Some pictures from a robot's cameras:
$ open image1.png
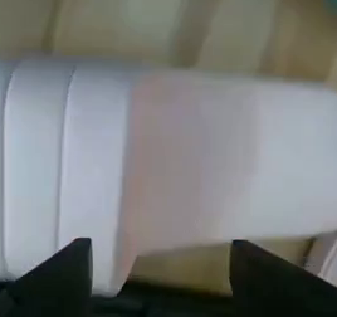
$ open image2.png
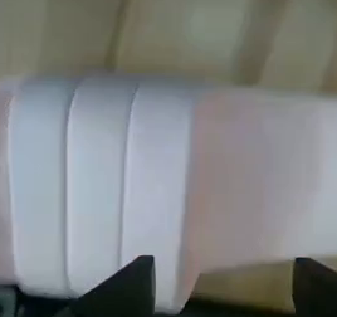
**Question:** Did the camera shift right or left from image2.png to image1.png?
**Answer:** right

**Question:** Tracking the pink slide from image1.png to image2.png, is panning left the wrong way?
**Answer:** yes

